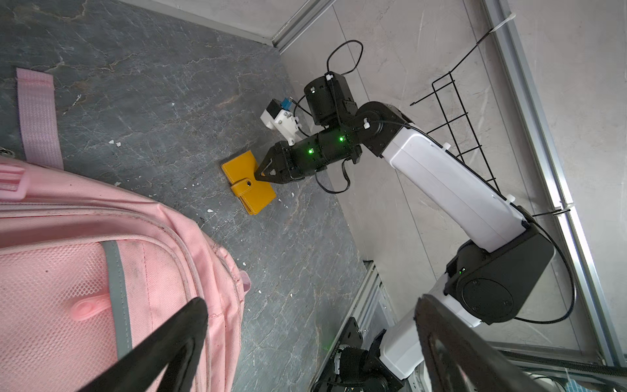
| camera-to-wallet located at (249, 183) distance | 17 inches |
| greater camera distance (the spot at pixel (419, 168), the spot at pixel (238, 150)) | the spot at pixel (238, 150) |
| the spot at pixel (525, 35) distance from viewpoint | 17 inches |
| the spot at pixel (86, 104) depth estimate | 11 inches |
